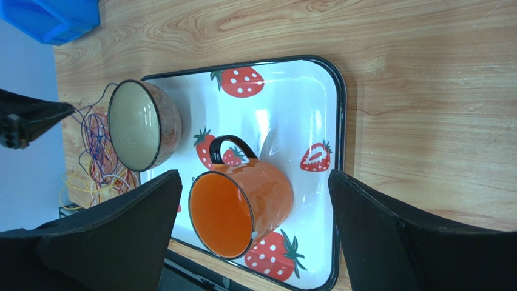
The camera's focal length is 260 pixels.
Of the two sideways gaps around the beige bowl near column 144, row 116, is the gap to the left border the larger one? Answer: No.
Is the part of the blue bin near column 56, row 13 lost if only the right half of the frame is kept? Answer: Yes.
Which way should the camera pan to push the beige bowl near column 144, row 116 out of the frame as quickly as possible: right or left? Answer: Right.
